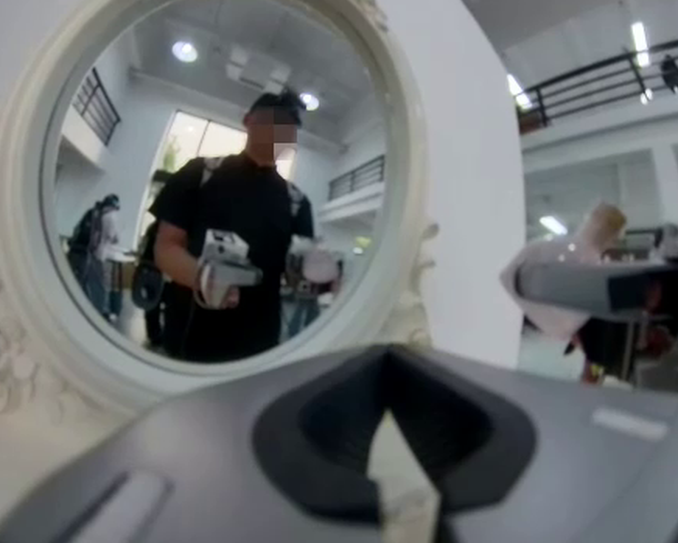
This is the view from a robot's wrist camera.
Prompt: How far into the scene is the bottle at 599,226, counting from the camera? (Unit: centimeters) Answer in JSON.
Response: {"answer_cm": 10.1}

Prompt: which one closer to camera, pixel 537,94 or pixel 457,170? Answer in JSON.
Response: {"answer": "pixel 457,170"}

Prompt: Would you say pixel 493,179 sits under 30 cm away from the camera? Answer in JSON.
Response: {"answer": false}

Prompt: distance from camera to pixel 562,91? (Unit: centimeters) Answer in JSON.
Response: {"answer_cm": 160.2}

